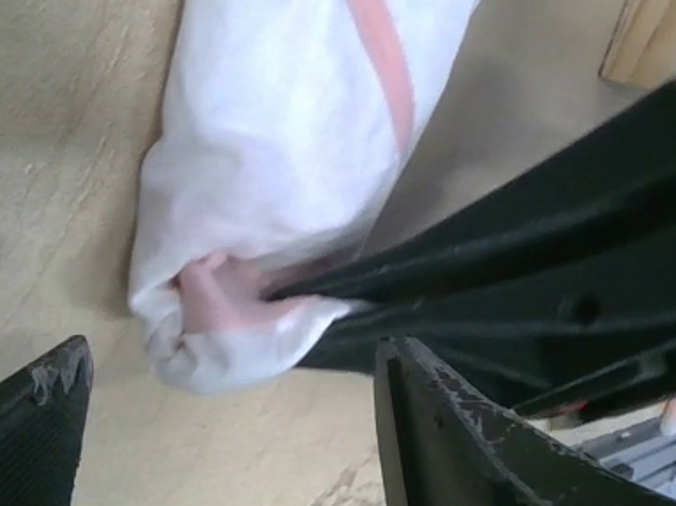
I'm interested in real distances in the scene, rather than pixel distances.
d(the point at (249,238), the point at (36,388)): 0.086 meters
the point at (368,152) z-depth: 0.202 meters
deeper object, the point at (574,503) vs the point at (249,238): The point at (249,238)
range to the point at (113,22): 0.155 meters
farther from lens, the point at (307,221) or the point at (36,388): The point at (307,221)
range to the point at (323,13): 0.177 meters
distance between the point at (574,503) and the point at (113,22): 0.128 meters
